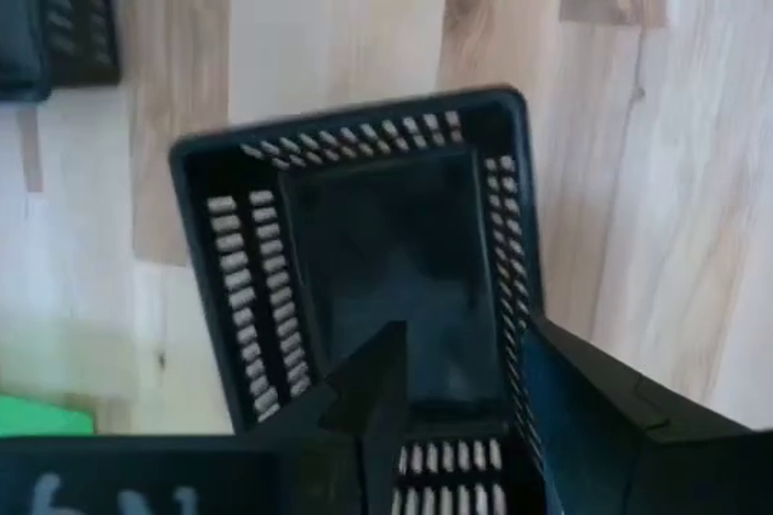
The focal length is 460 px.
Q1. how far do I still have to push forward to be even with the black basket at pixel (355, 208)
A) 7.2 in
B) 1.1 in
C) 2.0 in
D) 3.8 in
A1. D) 3.8 in

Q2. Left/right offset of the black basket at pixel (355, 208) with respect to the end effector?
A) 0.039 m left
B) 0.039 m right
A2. A) 0.039 m left

